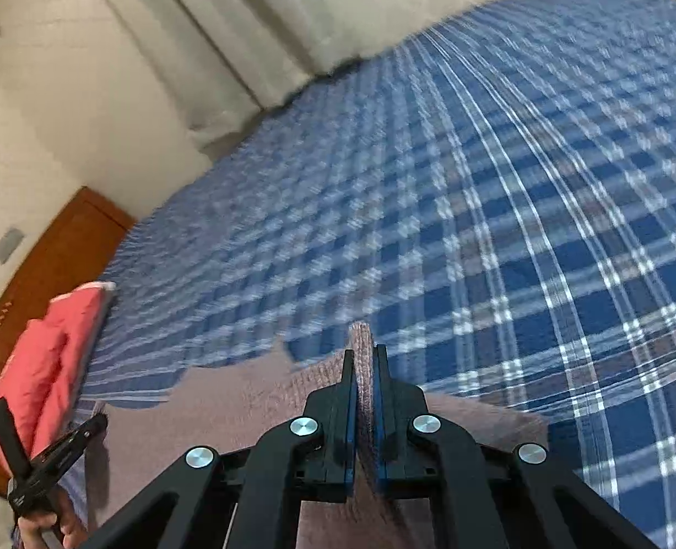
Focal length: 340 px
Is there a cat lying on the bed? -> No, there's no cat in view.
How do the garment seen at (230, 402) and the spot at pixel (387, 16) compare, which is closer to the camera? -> garment seen at (230, 402)
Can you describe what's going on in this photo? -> A black gripper is pinching up a fold of a pinkish-brown piece of fabric lying on a bed with a blue and white plaid cover. At the lower left, a hand is holding another black tool near the edge of the fabric. Red pillows, a wooden headboard and pale curtains are in the background.
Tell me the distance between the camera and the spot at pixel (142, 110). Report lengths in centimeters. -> 98.0
